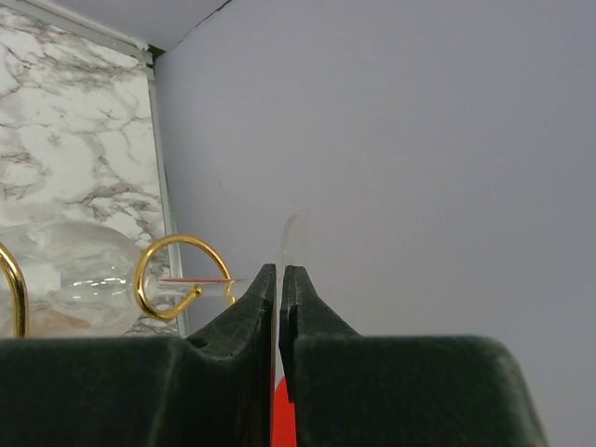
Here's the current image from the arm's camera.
<question>Any idea how far the point at 570,40 is from the point at 509,321?
(A) 0.907 meters
(B) 0.479 meters
(C) 0.253 meters</question>
<answer>C</answer>
<question>I'm wondering how far the point at 416,43 is from the point at 198,103.
(A) 0.347 meters
(B) 0.188 meters</question>
<answer>A</answer>
<question>Could you check which is nearer to the camera, the point at 198,103 or the point at 416,43?
(A) the point at 198,103
(B) the point at 416,43</question>
<answer>B</answer>
